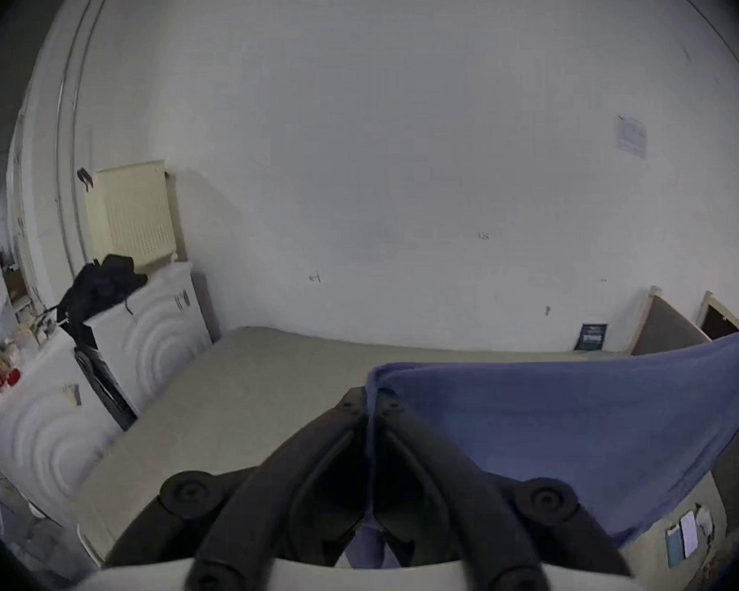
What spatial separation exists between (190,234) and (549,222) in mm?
1565

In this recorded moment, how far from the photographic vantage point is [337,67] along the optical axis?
2.111 ft

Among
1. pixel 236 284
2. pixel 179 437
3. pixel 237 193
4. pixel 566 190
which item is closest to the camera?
pixel 179 437

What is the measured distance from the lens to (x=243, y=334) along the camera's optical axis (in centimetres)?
106.7

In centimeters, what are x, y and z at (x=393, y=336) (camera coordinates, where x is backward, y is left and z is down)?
(-106.0, -10.0, 17.2)

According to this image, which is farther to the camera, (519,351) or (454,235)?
(519,351)

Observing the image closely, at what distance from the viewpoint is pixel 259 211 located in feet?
3.06

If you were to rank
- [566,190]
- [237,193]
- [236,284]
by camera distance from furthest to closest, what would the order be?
1. [236,284]
2. [237,193]
3. [566,190]

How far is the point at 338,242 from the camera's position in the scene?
0.93 meters

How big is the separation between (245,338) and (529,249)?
1218mm

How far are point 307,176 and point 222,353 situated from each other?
77.9 centimetres

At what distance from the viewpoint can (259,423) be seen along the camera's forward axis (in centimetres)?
65.8

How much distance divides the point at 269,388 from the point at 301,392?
117mm

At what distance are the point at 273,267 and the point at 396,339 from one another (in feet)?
1.98

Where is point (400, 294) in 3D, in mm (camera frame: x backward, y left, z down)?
(-975, -119, -5)

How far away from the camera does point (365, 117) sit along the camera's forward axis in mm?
720

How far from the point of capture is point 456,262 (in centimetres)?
88.7

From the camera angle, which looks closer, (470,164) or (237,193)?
(470,164)

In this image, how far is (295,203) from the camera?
0.90 metres

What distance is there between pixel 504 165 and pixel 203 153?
1.22 meters

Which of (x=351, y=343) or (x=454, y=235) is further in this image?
(x=351, y=343)

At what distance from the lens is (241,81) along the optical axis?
2.269 ft

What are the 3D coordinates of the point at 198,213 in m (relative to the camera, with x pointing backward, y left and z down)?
(-0.986, 0.803, -0.373)
